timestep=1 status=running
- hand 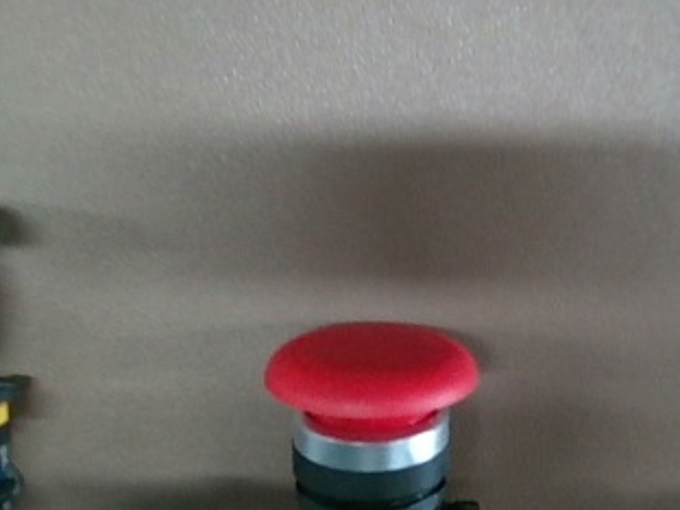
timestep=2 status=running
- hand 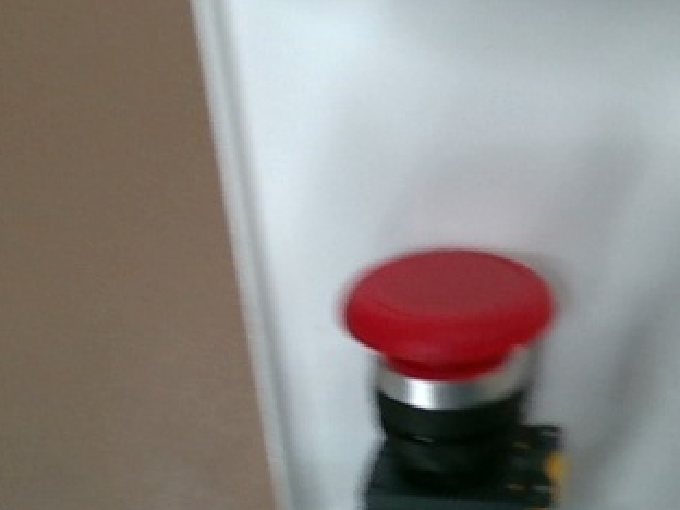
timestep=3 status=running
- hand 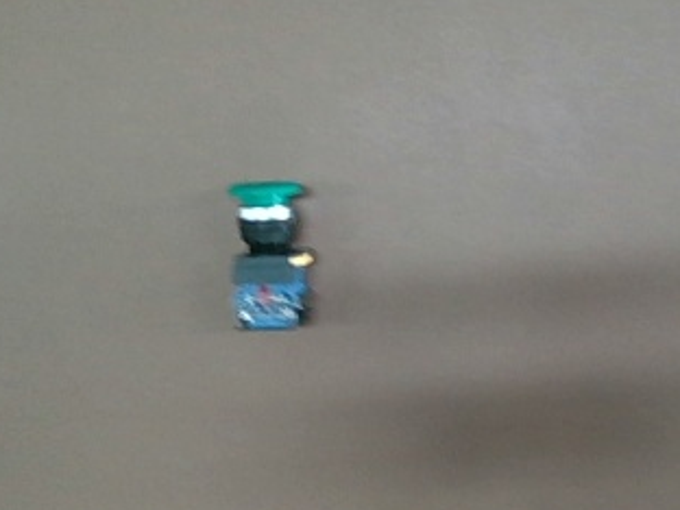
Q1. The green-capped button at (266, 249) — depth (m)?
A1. 0.458 m.

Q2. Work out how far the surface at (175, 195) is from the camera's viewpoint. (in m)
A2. 0.492 m.

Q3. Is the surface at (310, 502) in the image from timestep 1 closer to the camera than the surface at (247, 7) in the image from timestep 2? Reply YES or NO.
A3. YES.

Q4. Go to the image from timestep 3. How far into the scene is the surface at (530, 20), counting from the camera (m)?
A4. 0.440 m.

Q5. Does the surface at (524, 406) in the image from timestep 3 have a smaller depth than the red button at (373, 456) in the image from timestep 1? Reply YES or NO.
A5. NO.

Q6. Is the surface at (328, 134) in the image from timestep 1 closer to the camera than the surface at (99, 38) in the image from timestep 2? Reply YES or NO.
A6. YES.

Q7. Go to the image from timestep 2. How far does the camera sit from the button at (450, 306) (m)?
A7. 0.160 m.

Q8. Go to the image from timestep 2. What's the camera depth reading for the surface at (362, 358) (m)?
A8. 0.216 m.

